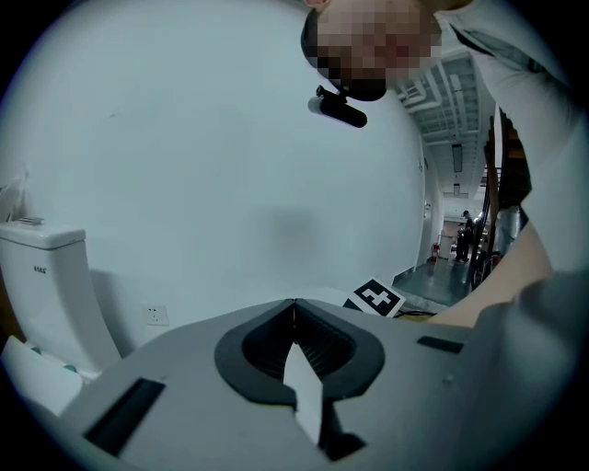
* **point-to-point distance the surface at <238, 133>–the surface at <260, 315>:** 49.0 cm
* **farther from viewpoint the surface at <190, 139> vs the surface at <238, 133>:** The surface at <238, 133>
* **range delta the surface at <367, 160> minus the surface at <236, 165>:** 32.4 cm
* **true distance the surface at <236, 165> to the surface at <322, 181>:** 33.8 cm
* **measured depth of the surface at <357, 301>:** 16.0 cm
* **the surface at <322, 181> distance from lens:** 55.1 cm
